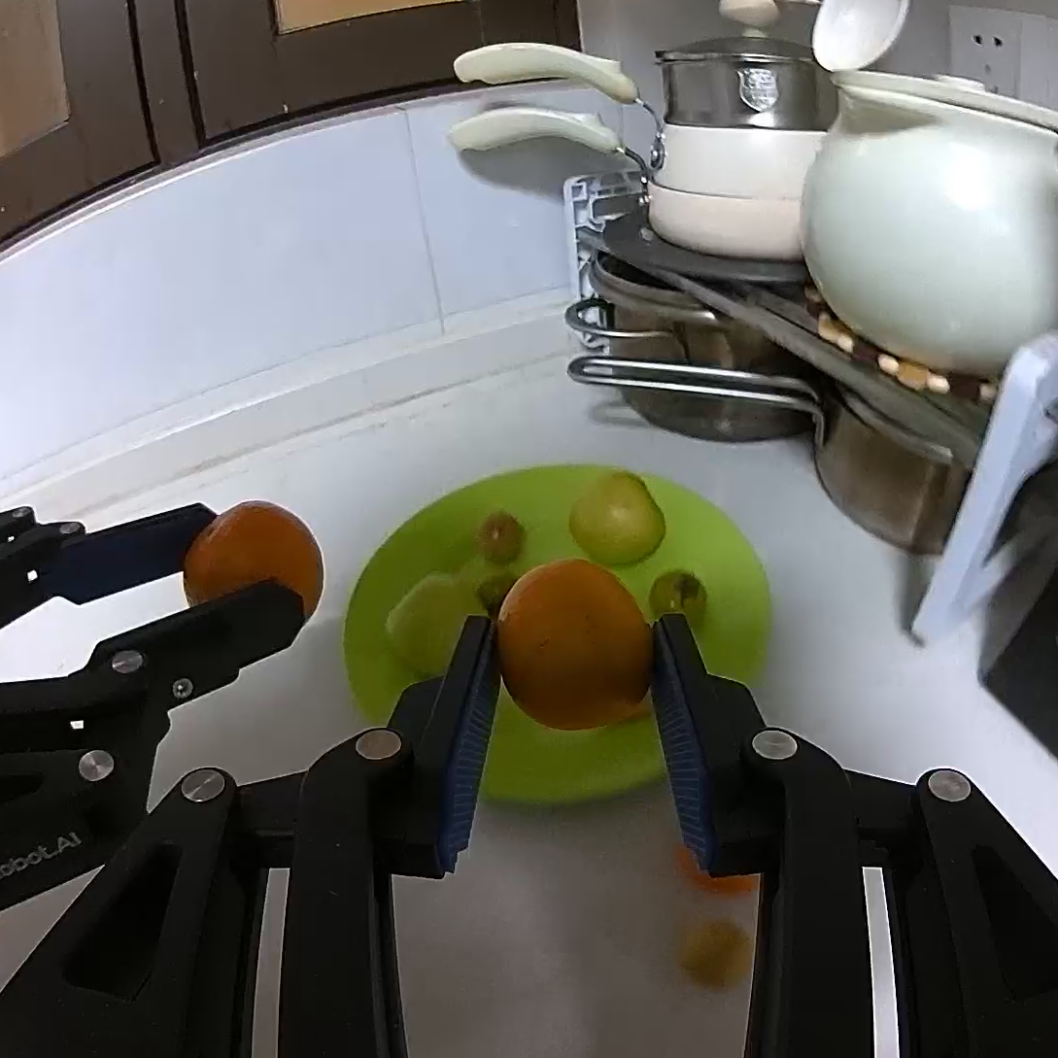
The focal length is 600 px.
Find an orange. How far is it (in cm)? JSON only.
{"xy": [573, 636], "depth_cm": 11.1}
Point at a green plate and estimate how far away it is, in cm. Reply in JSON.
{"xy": [535, 764], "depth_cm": 23.2}
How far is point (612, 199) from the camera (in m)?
0.47
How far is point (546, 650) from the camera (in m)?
0.11
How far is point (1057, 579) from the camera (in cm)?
19.6
